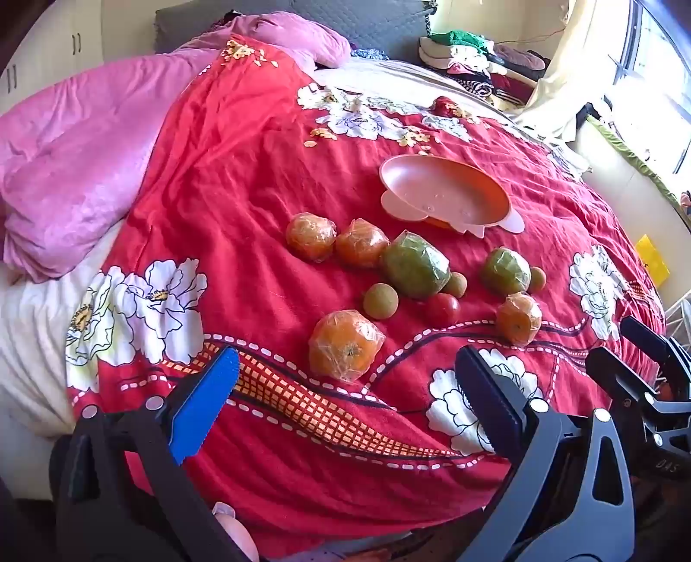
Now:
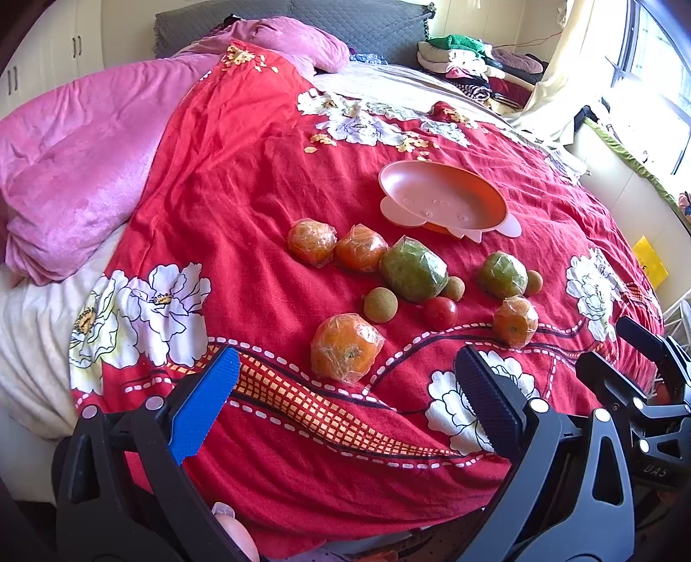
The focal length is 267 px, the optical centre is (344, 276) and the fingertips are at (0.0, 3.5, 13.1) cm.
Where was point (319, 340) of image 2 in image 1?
[318, 338]
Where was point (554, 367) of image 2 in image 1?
[557, 366]
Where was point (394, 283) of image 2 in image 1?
[395, 279]
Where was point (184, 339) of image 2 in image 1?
[180, 336]
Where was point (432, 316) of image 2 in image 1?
[433, 313]
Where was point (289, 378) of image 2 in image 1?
[286, 377]
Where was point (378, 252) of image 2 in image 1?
[379, 247]
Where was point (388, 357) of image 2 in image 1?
[389, 355]
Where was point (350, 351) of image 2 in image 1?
[349, 349]
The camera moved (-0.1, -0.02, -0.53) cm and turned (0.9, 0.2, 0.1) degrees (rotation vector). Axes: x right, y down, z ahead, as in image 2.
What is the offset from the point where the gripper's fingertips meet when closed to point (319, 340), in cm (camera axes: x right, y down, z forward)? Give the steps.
Same point in image 1: (318, 338)
Lens distortion: small
Corrected for the turn = (318, 338) rotated by (-0.9, -0.2, -0.1) degrees = (317, 343)
Disparity in y = 343 − 340 = 3 px, too small to triangulate
Depth by eye ≈ 15.5 cm
Right of the camera = (x − centre x) × depth ÷ focal length = (319 − 344) × 15.5 ÷ 267 = -1.5 cm
Down from the camera = (y − centre y) × depth ÷ focal length = (340 − 276) × 15.5 ÷ 267 = 3.7 cm
From the fingertips = (right, down, depth) − fingertips = (-1.5, 3.7, 15.5) − (0.0, 3.5, 13.1) = (-1.5, 0.2, 2.4) cm
Would the fingertips close on that exact spot? no
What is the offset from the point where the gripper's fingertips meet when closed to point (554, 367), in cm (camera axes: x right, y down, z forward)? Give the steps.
Same point in image 1: (557, 366)
Lens distortion: too large to triangulate
Depth by eye ≈ 17.1 cm
Right of the camera ≈ 18.5 cm
Down from the camera ≈ 8.1 cm
From the fingertips = (right, down, depth) − fingertips = (18.5, 8.1, 17.1) − (0.0, 3.5, 13.1) = (18.5, 4.6, 4.0) cm
Would the fingertips close on that exact spot? no
